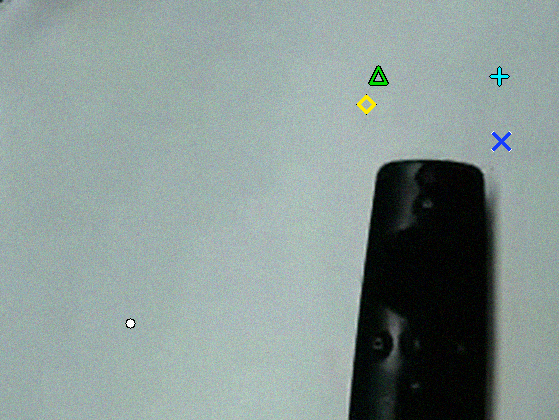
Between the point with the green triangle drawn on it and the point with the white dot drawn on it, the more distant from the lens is the point with the green triangle drawn on it.
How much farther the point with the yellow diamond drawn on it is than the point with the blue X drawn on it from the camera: 3 cm.
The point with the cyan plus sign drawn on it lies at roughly 19 cm from the camera.
